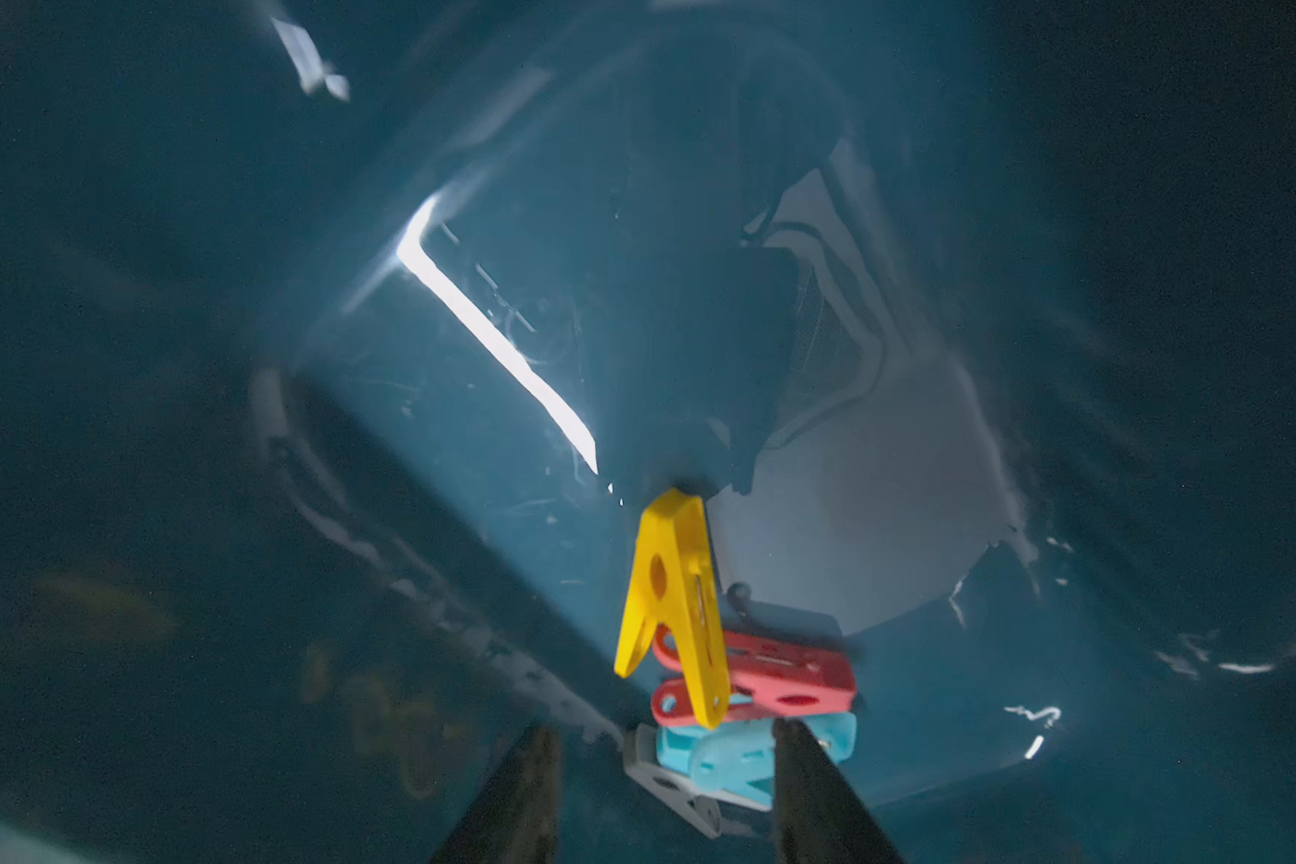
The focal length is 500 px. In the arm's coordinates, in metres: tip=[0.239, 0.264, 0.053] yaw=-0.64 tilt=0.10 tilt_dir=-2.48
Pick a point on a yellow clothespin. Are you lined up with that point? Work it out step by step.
Yellow clothespin: at (672, 597)
Going straight down, the gripper lands at: (675, 641)
Gap right in the picture ≈ 0.000 m
Gap up in the picture ≈ 0.009 m
Picture right, in the arm's axes = (cos(yaw), sin(yaw)) = (cos(-0.64), sin(-0.64)) = (0.802, -0.597)
Picture up, in the arm's axes = (-sin(yaw), cos(yaw)) = (0.597, 0.802)
Move = gap right * picture right + gap up * picture up = 0.000 * (0.802, -0.597) + 0.009 * (0.597, 0.802) = (0.005, 0.007) m
Target = tip + move = (0.239, 0.264) + (0.005, 0.007) = (0.244, 0.271) m
Distance to move = sqrt(0.005^2 + 0.007^2) = 0.009 m
Lined up (within 0.02 m)? 0.009 < 0.02, so yes
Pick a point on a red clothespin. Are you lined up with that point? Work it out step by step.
Red clothespin: at (795, 680)
Going straight down, the gripper lands at: (675, 641)
Gap right in the picture ≈ 0.032 m
Gap up in the picture ≈ -0.026 m
Picture right, in the arm's axes = (cos(yaw), sin(yaw)) = (cos(-0.64), sin(-0.64)) = (0.802, -0.597)
Picture up, in the arm's axes = (-sin(yaw), cos(yaw)) = (0.597, 0.802)
Move = gap right * picture right + gap up * picture up = 0.032 * (0.802, -0.597) + (-0.026) * (0.597, 0.802) = (0.010, -0.040) m
Target = tip + move = (0.239, 0.264) + (0.010, -0.040) = (0.249, 0.224) m
Distance to move = sqrt(0.010^2 + (-0.040)^2) = 0.041 m
Lined up (within 0.02 m)? 0.041 >= 0.02, so no
